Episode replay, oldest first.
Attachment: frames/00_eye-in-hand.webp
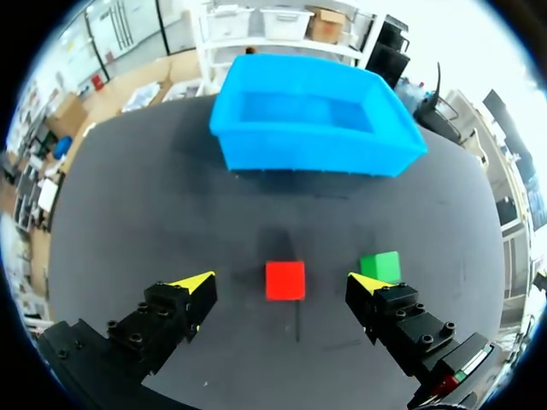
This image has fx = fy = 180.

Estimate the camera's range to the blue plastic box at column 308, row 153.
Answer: Approx. 17.0cm
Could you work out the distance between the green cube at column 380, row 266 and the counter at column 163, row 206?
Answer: Approx. 23.2cm
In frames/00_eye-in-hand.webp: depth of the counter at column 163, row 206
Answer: Approx. 17.1cm
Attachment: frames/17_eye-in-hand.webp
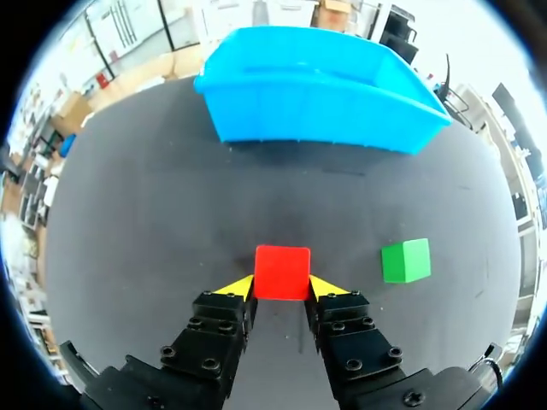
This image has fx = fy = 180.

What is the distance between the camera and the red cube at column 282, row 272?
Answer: Approx. 9.8cm
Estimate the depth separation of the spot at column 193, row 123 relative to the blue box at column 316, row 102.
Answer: Approx. 5.2cm
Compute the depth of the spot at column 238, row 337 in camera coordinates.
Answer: Approx. 6.3cm
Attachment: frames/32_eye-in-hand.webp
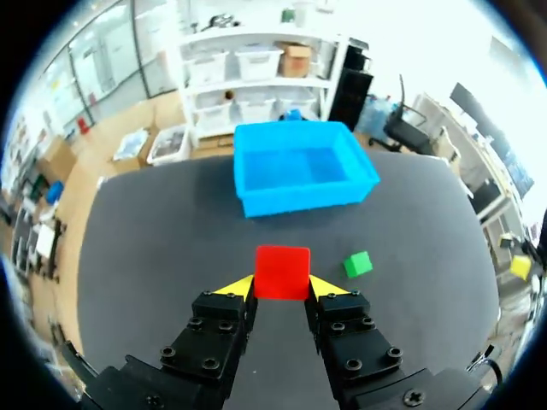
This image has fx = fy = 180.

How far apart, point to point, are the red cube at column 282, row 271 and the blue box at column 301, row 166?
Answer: Approx. 28.5cm
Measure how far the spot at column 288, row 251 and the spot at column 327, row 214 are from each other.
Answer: Approx. 21.7cm
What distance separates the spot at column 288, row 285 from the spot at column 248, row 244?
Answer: Approx. 17.7cm
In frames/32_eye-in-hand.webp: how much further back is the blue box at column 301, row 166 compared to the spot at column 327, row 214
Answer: Approx. 4.8cm
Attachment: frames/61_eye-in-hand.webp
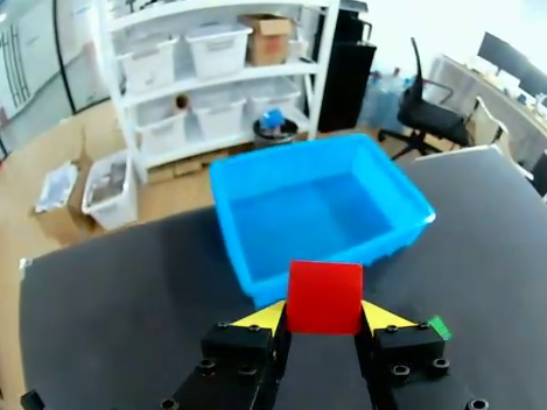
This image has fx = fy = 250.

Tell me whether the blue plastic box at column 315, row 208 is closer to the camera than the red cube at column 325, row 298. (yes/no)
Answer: No
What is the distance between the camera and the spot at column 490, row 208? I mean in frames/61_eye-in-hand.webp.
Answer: Approx. 34.1cm
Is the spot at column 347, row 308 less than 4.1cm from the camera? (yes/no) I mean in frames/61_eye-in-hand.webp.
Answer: No
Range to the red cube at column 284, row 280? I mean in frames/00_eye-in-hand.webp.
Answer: Approx. 13.2cm
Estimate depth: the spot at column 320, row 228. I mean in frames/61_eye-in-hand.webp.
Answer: Approx. 31.5cm
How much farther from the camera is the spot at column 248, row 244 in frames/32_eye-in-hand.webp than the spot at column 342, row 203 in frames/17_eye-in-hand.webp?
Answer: 12.8cm
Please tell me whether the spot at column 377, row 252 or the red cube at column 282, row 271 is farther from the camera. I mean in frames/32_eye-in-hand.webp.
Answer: The spot at column 377, row 252
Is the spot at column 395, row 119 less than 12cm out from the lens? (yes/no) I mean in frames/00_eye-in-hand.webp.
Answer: No
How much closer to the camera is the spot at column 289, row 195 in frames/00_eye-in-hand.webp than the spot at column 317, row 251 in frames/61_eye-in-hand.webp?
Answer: 10.3cm
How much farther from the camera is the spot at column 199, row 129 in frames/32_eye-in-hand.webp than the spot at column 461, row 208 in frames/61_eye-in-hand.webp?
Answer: 97.8cm
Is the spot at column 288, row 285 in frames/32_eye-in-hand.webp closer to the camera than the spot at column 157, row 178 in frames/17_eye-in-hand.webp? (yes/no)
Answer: Yes
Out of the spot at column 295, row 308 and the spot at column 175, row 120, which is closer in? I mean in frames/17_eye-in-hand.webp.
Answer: The spot at column 295, row 308
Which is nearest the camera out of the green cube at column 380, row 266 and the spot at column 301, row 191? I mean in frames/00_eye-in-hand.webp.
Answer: The green cube at column 380, row 266
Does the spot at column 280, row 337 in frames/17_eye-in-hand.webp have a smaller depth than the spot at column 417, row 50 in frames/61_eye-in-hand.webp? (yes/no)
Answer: Yes
